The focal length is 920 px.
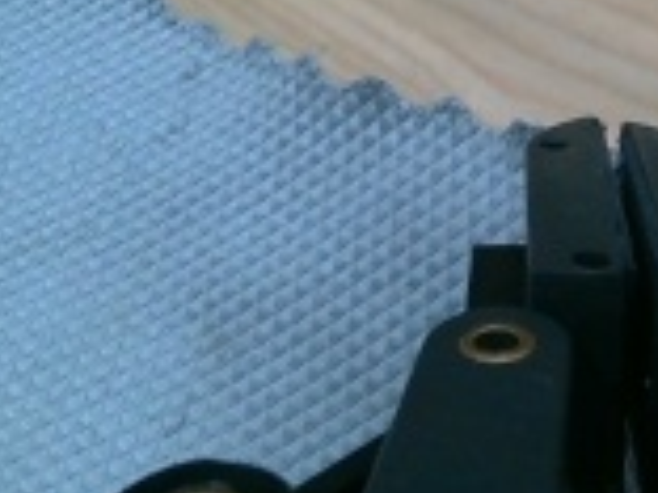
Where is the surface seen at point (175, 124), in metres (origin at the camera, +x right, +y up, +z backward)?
(-0.025, 0.021, -0.162)

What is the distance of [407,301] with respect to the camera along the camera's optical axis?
11.6 cm

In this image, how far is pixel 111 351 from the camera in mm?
130

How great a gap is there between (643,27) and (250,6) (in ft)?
0.257

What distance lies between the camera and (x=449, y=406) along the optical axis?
6.5 centimetres

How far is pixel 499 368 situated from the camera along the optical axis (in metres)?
0.068

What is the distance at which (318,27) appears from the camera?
18.2cm

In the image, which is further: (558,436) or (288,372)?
(288,372)

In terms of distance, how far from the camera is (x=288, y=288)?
0.418ft

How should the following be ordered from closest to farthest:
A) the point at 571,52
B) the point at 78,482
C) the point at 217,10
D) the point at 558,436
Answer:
the point at 558,436, the point at 78,482, the point at 571,52, the point at 217,10

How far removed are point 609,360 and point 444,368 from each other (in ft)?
0.054

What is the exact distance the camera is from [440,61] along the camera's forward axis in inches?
6.76

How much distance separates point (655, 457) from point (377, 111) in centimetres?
7.8

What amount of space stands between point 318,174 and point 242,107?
0.089 feet

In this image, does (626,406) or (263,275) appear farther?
(263,275)

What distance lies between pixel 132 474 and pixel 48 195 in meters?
0.058

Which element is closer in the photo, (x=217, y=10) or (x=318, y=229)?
(x=318, y=229)

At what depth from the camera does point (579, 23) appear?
17.0 cm

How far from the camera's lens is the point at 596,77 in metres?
0.162

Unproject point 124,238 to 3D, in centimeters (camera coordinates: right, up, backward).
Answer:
(-2.9, 0.2, -14.5)

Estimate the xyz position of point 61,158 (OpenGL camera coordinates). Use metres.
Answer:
(-0.042, 0.015, -0.162)

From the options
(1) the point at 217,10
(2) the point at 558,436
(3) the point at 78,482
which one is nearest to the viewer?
(2) the point at 558,436
